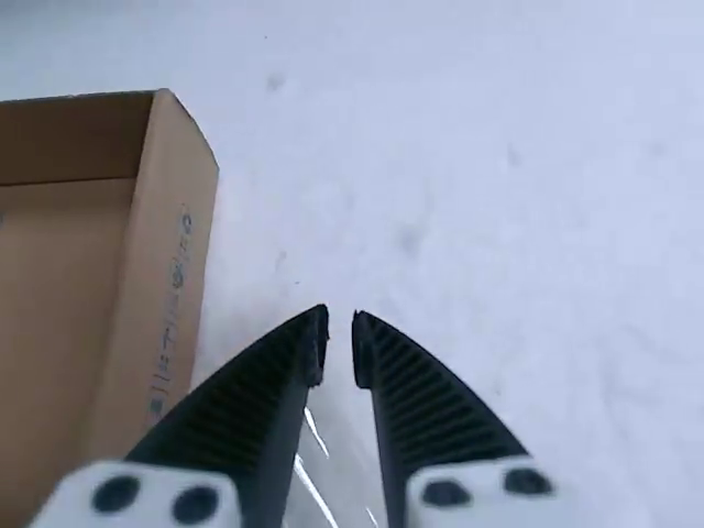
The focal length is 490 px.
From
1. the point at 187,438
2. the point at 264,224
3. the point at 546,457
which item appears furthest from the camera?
the point at 264,224

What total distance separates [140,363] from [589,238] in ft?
0.574

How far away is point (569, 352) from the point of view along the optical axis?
0.602 feet

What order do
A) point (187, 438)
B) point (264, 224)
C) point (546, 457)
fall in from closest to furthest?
point (187, 438)
point (546, 457)
point (264, 224)

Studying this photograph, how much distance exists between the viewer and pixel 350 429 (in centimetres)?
18.0

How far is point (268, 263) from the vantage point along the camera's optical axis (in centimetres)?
21.3

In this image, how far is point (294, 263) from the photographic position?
0.696 feet

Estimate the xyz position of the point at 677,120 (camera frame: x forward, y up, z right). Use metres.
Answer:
(0.222, 0.064, 0.141)

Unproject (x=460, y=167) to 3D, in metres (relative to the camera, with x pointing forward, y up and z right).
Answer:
(0.225, 0.044, 0.045)

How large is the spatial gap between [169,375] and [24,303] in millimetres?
89

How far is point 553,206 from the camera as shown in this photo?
21.1cm

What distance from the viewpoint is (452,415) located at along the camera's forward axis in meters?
0.096

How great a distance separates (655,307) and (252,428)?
0.531 ft

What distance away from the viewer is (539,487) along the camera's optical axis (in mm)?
77

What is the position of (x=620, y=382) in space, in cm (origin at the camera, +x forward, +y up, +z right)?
(17.7, -4.2, 9.2)

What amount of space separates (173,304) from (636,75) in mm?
233

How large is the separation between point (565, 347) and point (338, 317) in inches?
3.42

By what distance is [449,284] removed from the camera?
200 mm

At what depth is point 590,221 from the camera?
0.205 meters

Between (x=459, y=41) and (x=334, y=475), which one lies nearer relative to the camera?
(x=334, y=475)

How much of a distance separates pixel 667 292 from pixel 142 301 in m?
0.191

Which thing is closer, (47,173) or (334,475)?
(334,475)

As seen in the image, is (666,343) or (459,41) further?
(459,41)
